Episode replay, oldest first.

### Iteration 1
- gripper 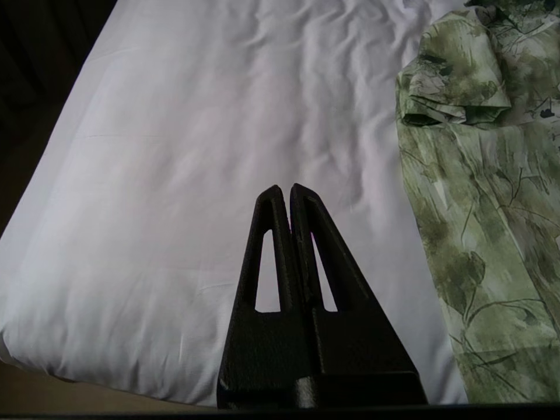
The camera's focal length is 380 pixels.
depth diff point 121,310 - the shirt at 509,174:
-93 millimetres.
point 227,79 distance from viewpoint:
461 millimetres.
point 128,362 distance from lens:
279 millimetres.

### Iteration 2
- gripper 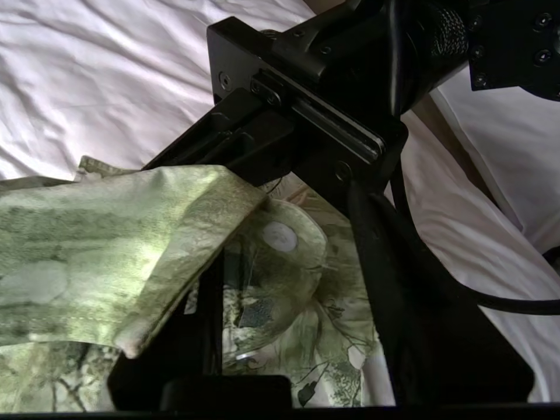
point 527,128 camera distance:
859 millimetres.

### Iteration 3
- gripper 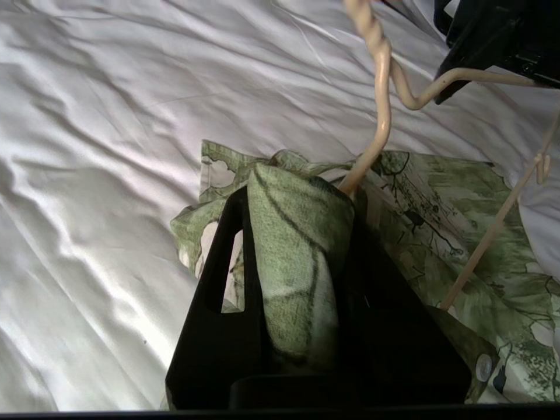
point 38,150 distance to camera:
288 millimetres.

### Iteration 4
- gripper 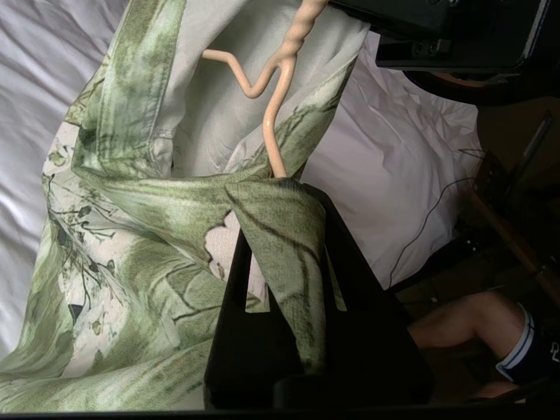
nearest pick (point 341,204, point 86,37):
Point 86,37.
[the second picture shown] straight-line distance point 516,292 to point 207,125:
425 millimetres.
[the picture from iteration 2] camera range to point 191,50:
458 millimetres.
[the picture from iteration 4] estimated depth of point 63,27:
552 millimetres.
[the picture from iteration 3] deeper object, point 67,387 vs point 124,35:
Point 124,35.
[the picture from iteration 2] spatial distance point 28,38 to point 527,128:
937 millimetres.
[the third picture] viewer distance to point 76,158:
293 millimetres.
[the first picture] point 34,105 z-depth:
1425 millimetres.
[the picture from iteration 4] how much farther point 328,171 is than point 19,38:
645 millimetres.
